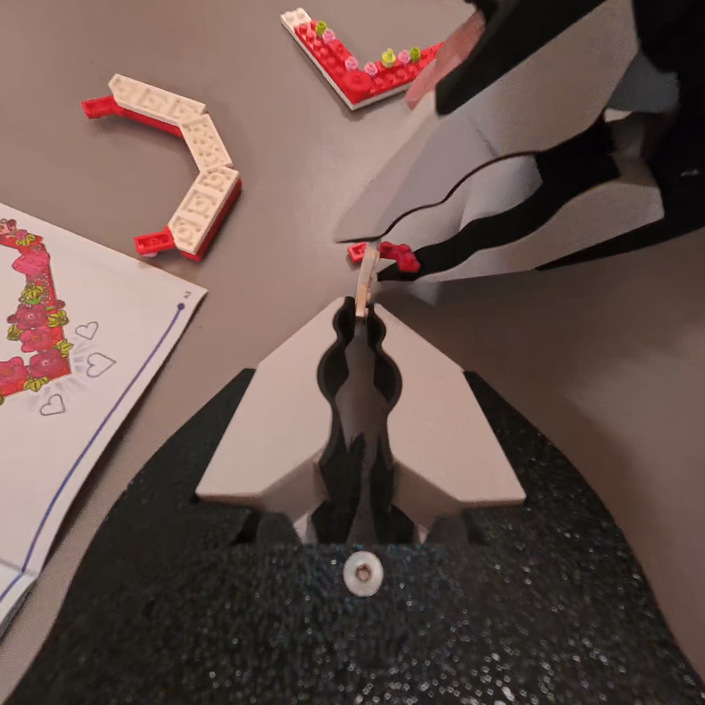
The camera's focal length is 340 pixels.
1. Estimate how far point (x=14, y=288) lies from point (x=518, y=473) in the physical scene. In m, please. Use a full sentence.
The actual distance between point (x=518, y=473) and point (x=14, y=288) is close to 0.206 m.
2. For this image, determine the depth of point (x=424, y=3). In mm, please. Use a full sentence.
Along the camera's viewing axis, point (x=424, y=3) is 219 mm out.
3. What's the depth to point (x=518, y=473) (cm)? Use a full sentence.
The depth of point (x=518, y=473) is 6.9 cm.
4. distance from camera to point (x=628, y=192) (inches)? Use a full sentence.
Point (x=628, y=192) is at a depth of 3.8 in.
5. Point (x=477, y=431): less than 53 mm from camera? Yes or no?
No.
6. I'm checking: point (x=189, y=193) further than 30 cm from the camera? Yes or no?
No.
